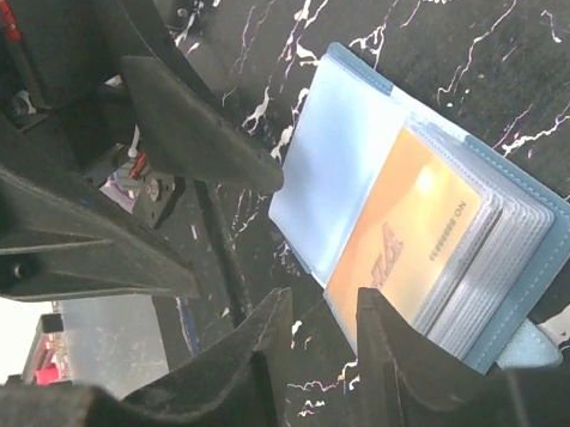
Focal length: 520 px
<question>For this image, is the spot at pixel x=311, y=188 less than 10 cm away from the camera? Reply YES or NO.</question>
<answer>NO</answer>
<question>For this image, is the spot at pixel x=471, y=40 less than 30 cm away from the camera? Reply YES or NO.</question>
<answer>YES</answer>
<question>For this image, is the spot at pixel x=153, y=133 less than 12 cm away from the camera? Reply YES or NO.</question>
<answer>NO</answer>
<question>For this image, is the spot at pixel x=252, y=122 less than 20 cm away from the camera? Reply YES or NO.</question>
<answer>NO</answer>
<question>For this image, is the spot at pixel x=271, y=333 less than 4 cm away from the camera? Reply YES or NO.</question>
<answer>NO</answer>
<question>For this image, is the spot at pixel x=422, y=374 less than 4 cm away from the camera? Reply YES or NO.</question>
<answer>NO</answer>
